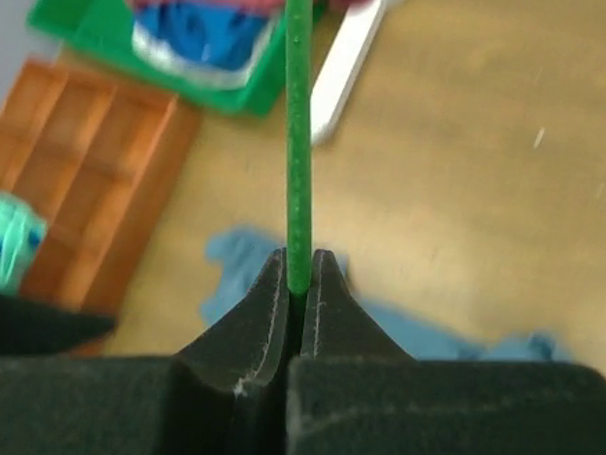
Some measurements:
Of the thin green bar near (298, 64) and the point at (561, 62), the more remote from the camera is the point at (561, 62).
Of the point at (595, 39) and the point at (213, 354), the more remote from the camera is the point at (595, 39).
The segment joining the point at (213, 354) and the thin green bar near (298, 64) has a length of 6 cm.
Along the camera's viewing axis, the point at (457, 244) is 46 cm out.
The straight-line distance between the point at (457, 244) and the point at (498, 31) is 20 cm.
